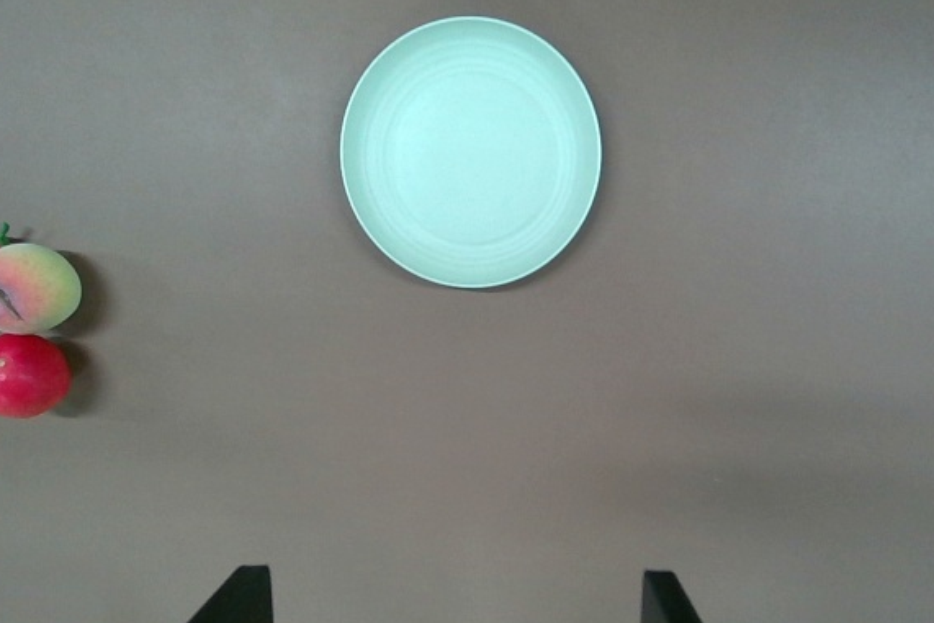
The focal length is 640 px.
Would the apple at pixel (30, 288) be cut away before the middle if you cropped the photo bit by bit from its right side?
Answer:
No.
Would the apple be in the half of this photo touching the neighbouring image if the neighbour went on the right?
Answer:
No.
